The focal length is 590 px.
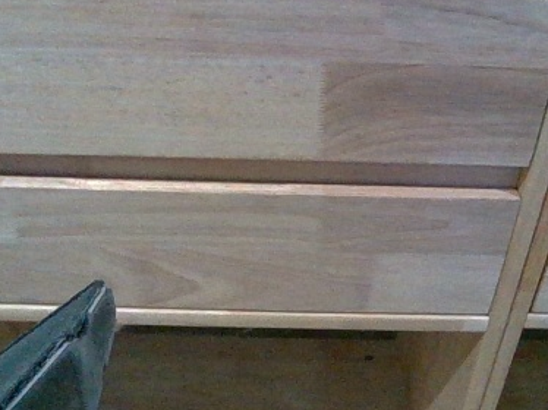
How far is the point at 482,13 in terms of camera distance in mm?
376

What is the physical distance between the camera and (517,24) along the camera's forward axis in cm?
37.9

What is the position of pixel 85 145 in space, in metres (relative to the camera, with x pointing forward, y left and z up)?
(0.442, 0.141, 0.045)

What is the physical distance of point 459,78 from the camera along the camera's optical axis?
1.318ft

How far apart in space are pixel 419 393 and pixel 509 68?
1.753 feet

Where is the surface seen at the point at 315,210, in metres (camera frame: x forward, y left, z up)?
(0.466, -0.034, -0.004)

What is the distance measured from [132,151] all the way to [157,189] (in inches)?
1.45

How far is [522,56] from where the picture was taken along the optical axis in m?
0.392

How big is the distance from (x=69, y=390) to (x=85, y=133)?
1.233ft

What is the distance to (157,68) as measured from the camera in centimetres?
40.4

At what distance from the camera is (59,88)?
1.364ft

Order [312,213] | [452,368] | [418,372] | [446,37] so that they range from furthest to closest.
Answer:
1. [418,372]
2. [452,368]
3. [312,213]
4. [446,37]

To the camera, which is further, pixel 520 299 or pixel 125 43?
pixel 520 299

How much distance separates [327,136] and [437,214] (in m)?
0.114

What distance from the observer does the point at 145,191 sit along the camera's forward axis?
18.17 inches

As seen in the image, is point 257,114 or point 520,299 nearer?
point 257,114

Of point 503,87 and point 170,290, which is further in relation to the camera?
point 170,290

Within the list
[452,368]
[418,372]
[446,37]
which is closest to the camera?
[446,37]

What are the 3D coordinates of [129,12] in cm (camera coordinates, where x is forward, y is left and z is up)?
(38.2, 9.5, 12.7)

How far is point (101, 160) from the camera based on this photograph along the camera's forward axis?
458 mm

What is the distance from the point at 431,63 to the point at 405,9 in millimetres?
43

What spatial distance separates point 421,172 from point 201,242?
0.187m

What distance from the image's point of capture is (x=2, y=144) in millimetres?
445
